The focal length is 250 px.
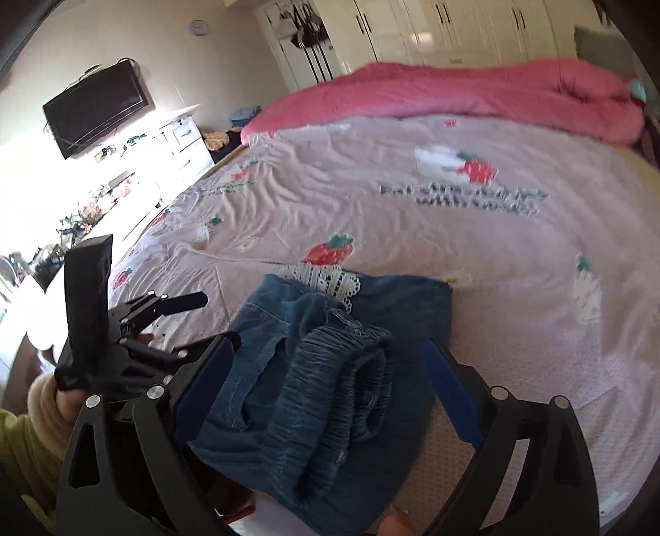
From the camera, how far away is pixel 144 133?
1.163m

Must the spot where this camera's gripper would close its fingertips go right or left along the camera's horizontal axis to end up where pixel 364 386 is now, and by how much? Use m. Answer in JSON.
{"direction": "right", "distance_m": 0.022}

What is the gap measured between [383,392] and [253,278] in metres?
0.231

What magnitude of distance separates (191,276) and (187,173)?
1485mm

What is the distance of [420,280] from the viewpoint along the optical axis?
0.678 feet

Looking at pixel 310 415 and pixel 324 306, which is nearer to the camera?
pixel 310 415

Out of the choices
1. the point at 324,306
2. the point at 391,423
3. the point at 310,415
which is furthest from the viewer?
the point at 324,306

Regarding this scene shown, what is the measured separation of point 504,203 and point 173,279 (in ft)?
1.747

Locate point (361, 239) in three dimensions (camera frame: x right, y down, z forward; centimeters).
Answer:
(4.3, -4.0, 31.5)

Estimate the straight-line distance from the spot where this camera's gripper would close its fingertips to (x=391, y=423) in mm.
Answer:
81

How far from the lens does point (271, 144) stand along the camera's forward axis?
0.777 meters

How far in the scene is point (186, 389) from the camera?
0.224 ft

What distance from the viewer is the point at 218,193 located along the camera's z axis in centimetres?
62.1

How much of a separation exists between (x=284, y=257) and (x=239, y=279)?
70 mm

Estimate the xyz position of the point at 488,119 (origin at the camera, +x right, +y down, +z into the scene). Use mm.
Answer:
(404, -383, 456)

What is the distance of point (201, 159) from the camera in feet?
5.069

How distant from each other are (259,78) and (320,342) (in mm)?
3336

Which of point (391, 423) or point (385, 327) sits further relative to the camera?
point (385, 327)

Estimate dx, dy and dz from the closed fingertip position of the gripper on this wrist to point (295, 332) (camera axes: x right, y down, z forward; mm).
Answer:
(-24, 7, 50)

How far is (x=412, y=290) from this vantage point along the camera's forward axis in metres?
0.202

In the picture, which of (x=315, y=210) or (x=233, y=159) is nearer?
(x=315, y=210)

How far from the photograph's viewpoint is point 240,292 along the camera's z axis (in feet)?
1.042

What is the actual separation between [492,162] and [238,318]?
0.447 m

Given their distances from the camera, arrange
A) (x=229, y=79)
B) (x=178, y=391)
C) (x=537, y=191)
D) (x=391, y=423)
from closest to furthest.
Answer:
1. (x=178, y=391)
2. (x=391, y=423)
3. (x=537, y=191)
4. (x=229, y=79)

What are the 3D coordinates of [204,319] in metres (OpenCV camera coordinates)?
(-0.163, 0.063, 0.304)

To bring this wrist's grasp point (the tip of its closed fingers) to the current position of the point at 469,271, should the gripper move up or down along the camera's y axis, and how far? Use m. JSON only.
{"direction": "up", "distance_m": 0.036}

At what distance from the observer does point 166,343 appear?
29.9 centimetres
